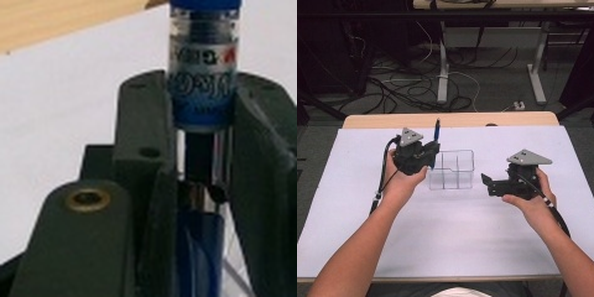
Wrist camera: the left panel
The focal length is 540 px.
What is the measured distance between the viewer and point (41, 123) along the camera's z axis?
30.5cm

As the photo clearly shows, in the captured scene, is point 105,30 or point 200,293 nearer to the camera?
point 200,293

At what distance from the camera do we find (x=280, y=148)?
0.08 meters

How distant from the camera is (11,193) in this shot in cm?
27.2

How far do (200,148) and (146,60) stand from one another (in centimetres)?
25.5

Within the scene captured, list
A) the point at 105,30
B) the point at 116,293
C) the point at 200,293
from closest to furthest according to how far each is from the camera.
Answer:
the point at 116,293 → the point at 200,293 → the point at 105,30

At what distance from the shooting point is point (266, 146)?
0.09 metres

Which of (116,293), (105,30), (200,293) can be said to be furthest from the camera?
(105,30)

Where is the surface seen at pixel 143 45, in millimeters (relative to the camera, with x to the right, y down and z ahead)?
(-3, -69, 359)

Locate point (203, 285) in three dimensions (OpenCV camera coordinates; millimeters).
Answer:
(10, 24, 99)

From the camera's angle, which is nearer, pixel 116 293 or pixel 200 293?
pixel 116 293

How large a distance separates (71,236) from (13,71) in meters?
0.28

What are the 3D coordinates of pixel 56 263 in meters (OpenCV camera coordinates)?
(-0.010, 0.013, 0.062)

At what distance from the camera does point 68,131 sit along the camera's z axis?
303 millimetres

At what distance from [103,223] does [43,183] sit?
215mm

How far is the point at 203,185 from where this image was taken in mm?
100

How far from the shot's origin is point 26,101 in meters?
0.32

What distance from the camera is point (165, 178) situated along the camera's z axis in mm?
79

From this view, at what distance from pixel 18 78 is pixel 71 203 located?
10.61 inches

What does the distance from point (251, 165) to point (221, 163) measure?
1.1 cm

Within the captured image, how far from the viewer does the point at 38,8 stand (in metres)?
0.42

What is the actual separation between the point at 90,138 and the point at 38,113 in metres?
0.04
